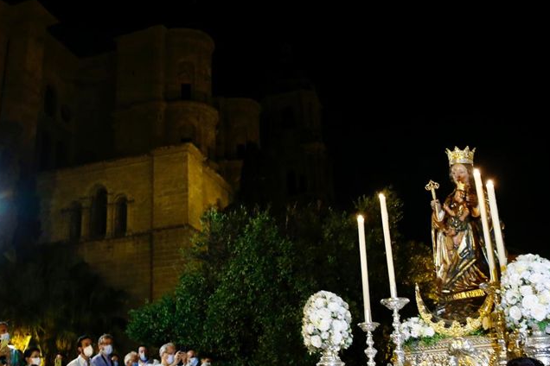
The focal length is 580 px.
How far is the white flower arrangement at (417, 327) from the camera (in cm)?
598.4
